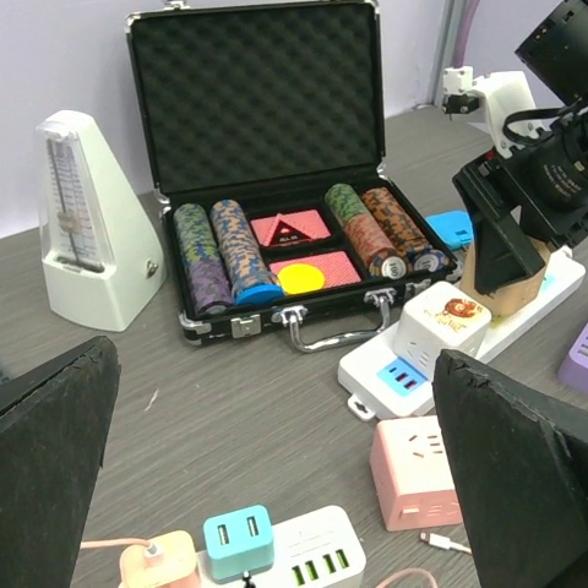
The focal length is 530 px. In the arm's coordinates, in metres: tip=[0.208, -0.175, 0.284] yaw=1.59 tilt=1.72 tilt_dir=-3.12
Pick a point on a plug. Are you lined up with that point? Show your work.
Plug: at (238, 532)
Where the gripper would land if it went straight down: below the image
Offset right in the image ≈ -0.025 m
Offset up in the image ≈ 0.043 m
Image right, in the arm's axes = (cos(yaw), sin(yaw)) = (cos(1.59), sin(1.59)) = (-0.019, 1.000)
Image up, in the arm's axes = (-sin(yaw), cos(yaw)) = (-1.000, -0.019)
Move = offset right × image right + offset up × image up = -0.025 × (-0.019, 1.000) + 0.043 × (-1.000, -0.019) = (-0.043, -0.026) m
Target = tip + move = (0.208, -0.175) + (-0.043, -0.026) = (0.165, -0.201) m
Length of the move = √((-0.043)² + (-0.026)²) = 0.050 m
Lined up (within 0.02 m)? 0.050 ≥ 0.02, so no
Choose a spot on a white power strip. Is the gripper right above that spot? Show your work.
White power strip: at (375, 401)
Where the gripper would land if it went straight down: below the image
Offset right in the image ≈ 0.079 m
Offset up in the image ≈ 0.180 m
Image right, in the arm's axes = (cos(yaw), sin(yaw)) = (cos(1.59), sin(1.59)) = (-0.019, 1.000)
Image up, in the arm's axes = (-sin(yaw), cos(yaw)) = (-1.000, -0.019)
Move = offset right × image right + offset up × image up = 0.079 × (-0.019, 1.000) + 0.180 × (-1.000, -0.019) = (-0.182, 0.076) m
Target = tip + move = (0.208, -0.175) + (-0.182, 0.076) = (0.026, -0.099) m
Length of the move = √((-0.182)² + 0.076²) = 0.197 m
Lined up (within 0.02 m)? 0.197 ≥ 0.02, so no
